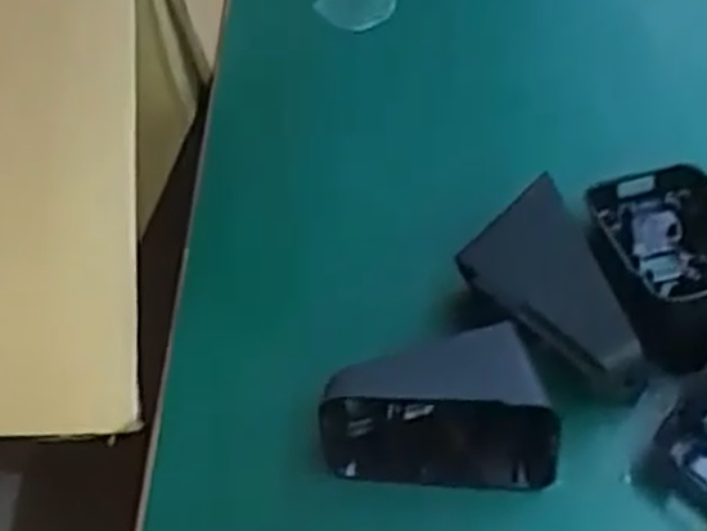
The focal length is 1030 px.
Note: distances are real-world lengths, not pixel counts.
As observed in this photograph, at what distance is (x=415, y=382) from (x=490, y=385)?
0.83 inches

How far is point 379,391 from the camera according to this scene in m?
0.293

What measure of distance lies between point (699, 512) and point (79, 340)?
0.283m

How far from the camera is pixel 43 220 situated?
446 millimetres

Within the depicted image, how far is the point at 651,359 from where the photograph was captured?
318 millimetres

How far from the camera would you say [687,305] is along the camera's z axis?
0.306 m

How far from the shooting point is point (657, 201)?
1.173 feet

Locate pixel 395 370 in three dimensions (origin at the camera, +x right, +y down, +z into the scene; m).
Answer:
(0.012, 0.031, 0.300)

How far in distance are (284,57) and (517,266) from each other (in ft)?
1.531

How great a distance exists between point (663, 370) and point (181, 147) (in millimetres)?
236

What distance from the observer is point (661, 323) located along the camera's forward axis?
31.0cm

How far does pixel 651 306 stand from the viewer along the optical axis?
0.308 metres

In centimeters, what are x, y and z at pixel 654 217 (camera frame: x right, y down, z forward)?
(10.5, -1.7, 35.9)

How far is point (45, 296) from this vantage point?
46.1 centimetres

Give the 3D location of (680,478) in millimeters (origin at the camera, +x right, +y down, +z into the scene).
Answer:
(99, 64, 313)

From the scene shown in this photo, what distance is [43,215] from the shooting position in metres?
0.444
